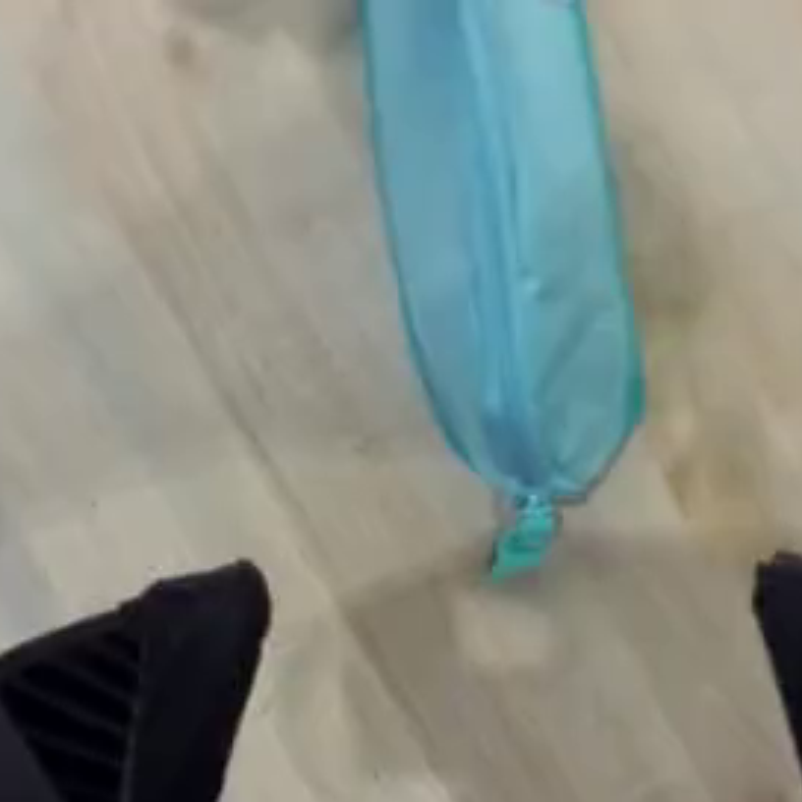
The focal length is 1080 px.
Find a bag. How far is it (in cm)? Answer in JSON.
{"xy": [482, 75], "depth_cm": 32.2}
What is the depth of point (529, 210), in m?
0.328
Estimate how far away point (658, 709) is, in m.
0.434
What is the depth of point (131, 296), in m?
0.414
